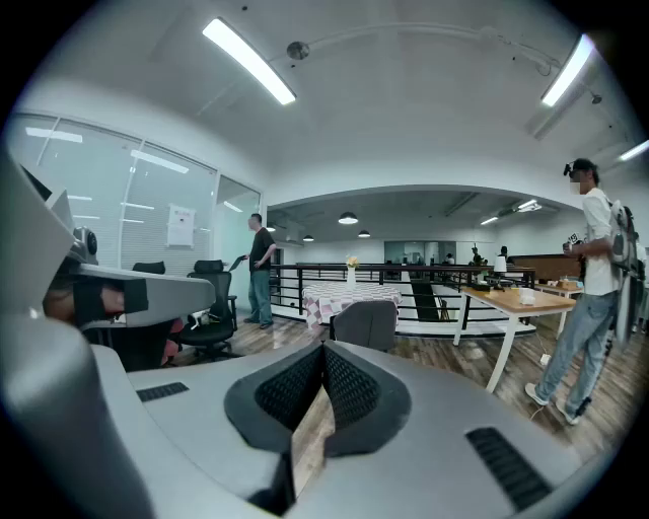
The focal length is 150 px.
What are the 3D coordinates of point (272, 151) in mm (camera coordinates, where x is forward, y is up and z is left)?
(2743, 2389, 1116)

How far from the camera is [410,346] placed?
163.3cm

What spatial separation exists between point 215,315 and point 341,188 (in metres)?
2.407

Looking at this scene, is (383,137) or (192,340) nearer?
(192,340)

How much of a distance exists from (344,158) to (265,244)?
190.0 cm

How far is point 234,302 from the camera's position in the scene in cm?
131.7

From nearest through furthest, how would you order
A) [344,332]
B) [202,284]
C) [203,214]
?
1. [202,284]
2. [344,332]
3. [203,214]

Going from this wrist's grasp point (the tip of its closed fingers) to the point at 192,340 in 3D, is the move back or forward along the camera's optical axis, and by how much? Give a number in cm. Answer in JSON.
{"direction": "forward", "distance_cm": 81.9}

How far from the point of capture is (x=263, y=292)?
2.202 meters

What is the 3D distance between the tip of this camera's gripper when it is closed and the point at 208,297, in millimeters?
100

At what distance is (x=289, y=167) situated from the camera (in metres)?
2.658

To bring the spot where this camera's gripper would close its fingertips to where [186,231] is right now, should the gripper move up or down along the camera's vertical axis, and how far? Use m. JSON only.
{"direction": "up", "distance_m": 0.431}

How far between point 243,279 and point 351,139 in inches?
124.97

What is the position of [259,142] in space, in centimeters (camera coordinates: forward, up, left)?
(236.0, 233.4, 126.2)

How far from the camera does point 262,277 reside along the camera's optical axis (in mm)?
2183

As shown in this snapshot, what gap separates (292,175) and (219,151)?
1.332 meters

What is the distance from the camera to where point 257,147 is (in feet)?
7.656

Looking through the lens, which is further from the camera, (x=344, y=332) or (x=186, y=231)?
(x=186, y=231)

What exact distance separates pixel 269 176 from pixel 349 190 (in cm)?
174.0

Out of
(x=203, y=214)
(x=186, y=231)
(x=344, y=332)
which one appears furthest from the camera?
(x=203, y=214)

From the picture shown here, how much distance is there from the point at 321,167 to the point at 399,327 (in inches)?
113.32

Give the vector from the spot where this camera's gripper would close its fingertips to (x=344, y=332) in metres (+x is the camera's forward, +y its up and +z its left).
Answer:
(0.795, -0.382, -0.130)

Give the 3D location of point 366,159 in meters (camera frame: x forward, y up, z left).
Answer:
(2.105, 1.644, -0.665)

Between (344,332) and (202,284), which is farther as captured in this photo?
(344,332)

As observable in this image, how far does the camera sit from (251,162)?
2.308 m

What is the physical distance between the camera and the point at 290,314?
8.912 feet

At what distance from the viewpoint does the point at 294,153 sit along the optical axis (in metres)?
2.601
